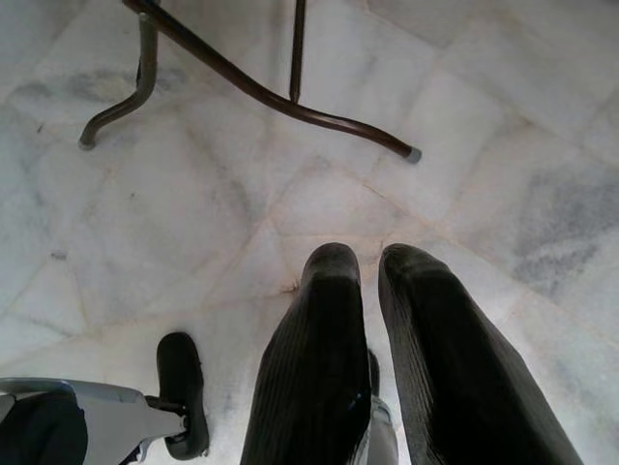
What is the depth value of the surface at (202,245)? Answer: approx. 706 mm
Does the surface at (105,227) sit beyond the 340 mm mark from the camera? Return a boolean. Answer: true
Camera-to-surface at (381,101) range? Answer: approx. 724 mm
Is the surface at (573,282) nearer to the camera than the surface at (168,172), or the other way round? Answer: the surface at (573,282)
